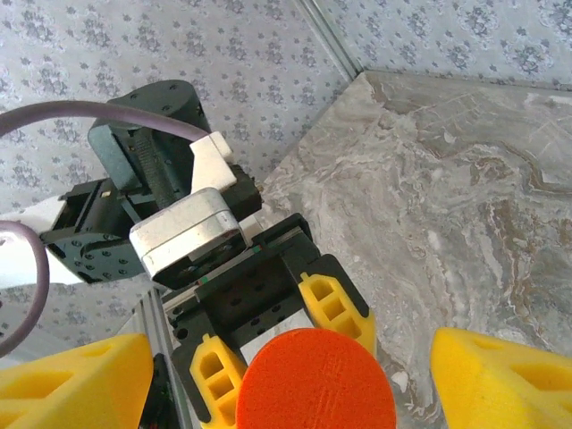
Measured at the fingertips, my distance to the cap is 1 inch.
